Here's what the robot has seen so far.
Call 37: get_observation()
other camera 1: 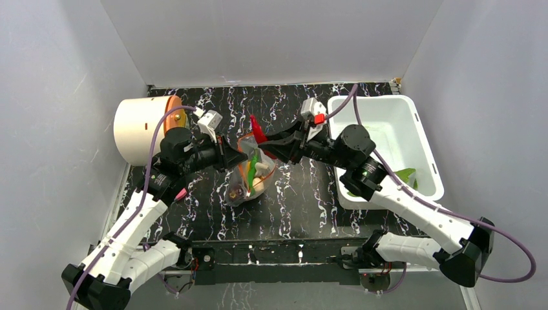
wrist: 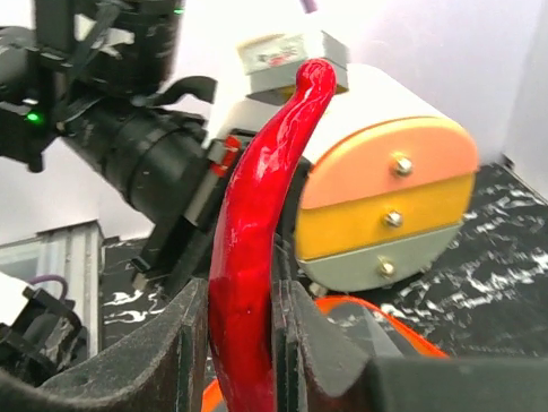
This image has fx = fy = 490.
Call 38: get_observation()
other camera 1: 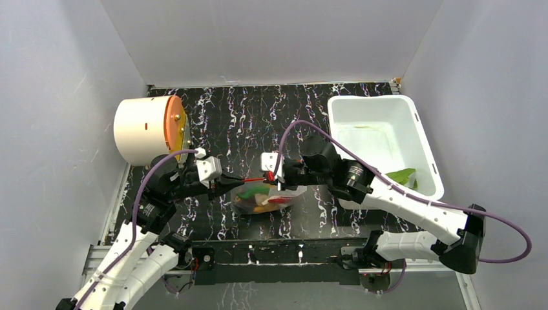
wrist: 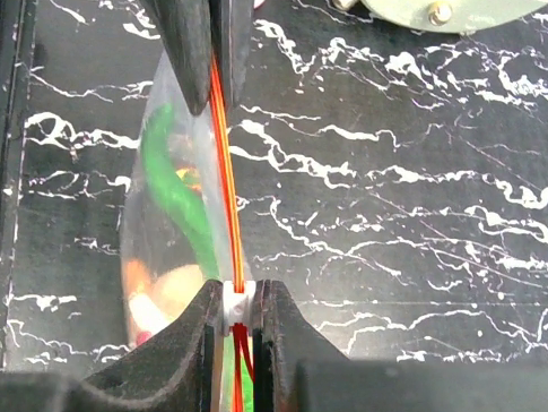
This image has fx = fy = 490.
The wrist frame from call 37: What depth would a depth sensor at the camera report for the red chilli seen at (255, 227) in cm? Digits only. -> 12.5
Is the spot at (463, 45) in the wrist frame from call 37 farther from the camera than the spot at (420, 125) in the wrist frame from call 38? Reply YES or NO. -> YES
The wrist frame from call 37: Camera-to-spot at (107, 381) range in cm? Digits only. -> 6.9
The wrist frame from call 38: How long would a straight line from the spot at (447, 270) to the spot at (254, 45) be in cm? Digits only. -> 28.2
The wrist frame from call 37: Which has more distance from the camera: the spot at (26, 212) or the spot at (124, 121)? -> spot at (26, 212)
